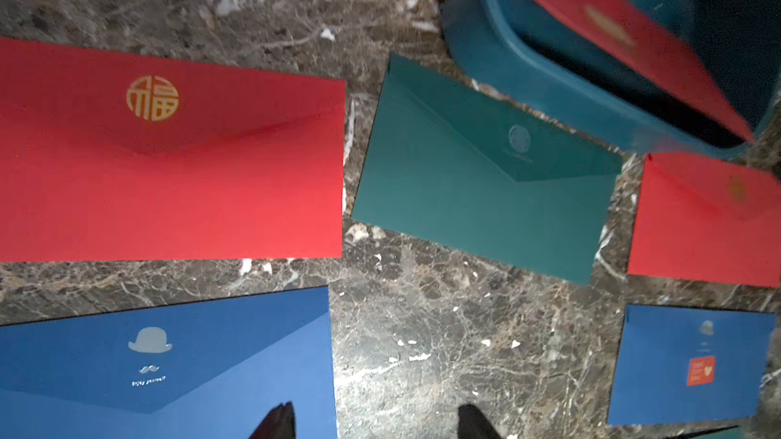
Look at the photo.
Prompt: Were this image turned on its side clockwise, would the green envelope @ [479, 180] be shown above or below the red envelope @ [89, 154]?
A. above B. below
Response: B. below

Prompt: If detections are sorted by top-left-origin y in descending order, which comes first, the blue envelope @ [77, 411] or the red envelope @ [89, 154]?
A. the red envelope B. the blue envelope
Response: B. the blue envelope

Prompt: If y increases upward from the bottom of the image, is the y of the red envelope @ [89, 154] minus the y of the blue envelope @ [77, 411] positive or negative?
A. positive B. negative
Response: A. positive

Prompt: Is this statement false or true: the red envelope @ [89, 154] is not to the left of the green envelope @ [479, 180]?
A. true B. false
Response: B. false

